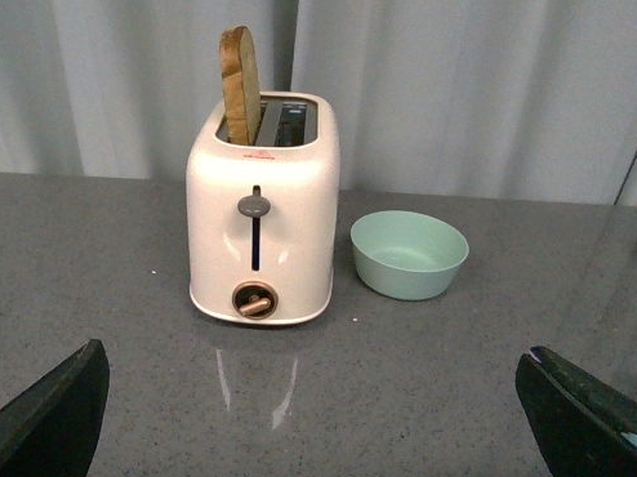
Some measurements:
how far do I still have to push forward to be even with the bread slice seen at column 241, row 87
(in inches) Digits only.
14.3
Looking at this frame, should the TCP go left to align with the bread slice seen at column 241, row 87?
yep
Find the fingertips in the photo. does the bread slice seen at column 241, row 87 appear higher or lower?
higher
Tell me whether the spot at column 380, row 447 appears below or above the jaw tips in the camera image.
below
